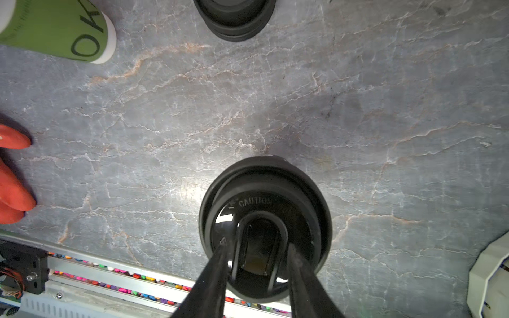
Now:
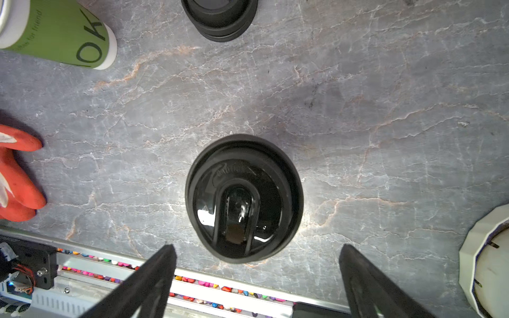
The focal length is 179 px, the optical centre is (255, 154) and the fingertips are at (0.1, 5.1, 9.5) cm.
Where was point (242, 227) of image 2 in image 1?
[264, 261]
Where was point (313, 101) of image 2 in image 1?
[330, 112]
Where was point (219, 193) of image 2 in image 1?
[240, 226]
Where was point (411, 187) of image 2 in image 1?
[426, 206]
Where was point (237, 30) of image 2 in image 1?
[252, 30]
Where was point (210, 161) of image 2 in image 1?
[232, 189]
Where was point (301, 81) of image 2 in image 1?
[319, 89]
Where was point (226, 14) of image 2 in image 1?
[242, 13]
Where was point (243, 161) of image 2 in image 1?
[270, 193]
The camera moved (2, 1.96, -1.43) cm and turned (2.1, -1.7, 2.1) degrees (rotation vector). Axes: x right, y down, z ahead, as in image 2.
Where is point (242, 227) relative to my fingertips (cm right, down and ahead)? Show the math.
Same point in image 1: (264, 261)
Lens distortion: small
With the camera's turn undone = (264, 261) rotated by (-2.1, 1.7, -2.1) degrees = (274, 270)
Shift in y = 270 − 227 = 43 px
Pixels from centre = 270 − 154 = 116 px
Depth = (focal length × move down − pixels from centre × move ahead) ÷ shift = (179 × 1.96 − 116 × (-1.43)) ÷ 43 = (350.84 − (-165.88)) ÷ 43 = 516.72 ÷ 43 = 12.0 cm
Right of the camera ≈ -0.9 cm
Down from the camera ≈ 4.6 cm
From the fingertips = (right, down, depth) − fingertips = (-0.9, 4.6, 12.0) − (0.1, 5.1, 9.5) = (-1.0, -0.5, 2.5) cm
If I closed now, would that point be between the fingertips? no
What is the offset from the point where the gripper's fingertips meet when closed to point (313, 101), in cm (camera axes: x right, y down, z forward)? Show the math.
Same point in image 1: (330, 112)
Lens distortion: small
With the camera's turn undone = (330, 112) rotated by (-2.1, 1.7, -2.1) degrees = (334, 116)
Shift in x = 334 − 313 = 21 px
Pixels from centre = 334 − 255 = 79 px
Depth = (focal length × move right − pixels from centre × move ahead) ÷ shift = (179 × 2 − 79 × (-1.43)) ÷ 21 = (358 − (-112.97)) ÷ 21 = 470.97 ÷ 21 = 22.4 cm
Right of the camera ≈ 7.2 cm
Down from the camera ≈ -6.2 cm
From the fingertips = (right, down, depth) − fingertips = (7.2, -6.2, 22.4) − (0.1, 5.1, 9.5) = (7.1, -11.3, 12.9) cm
If I closed now, would that point be between the fingertips? no
